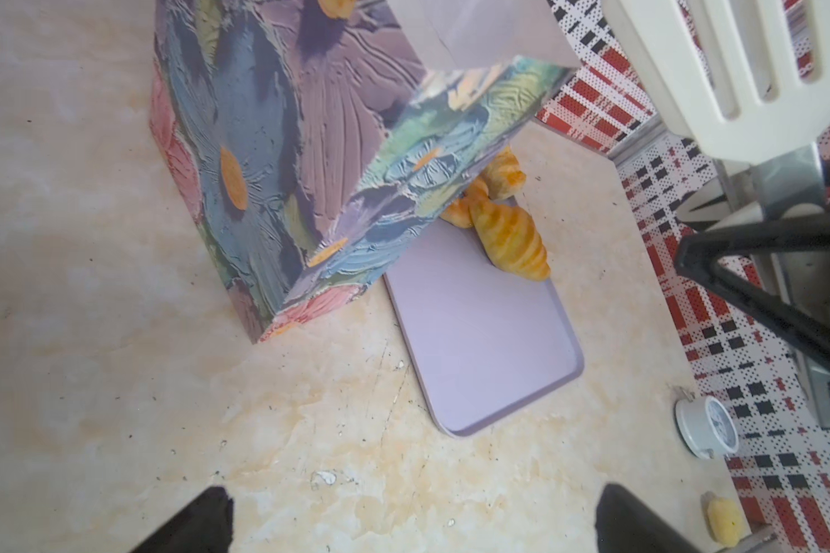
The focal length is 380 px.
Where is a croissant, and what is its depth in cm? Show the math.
Pixel: (507, 232)
Edge pixels: (495, 203), (528, 278)
Apparent size = sqrt((528 - 495)**2 + (278 - 203)**2) = 82 px
Actual size ~ 10.7 cm
Distance = focal length * actual size / apparent size = 380 * 10.7 / 82 = 49.6 cm
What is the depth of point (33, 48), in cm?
30.9
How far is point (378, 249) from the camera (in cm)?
27.2
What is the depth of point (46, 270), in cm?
26.1
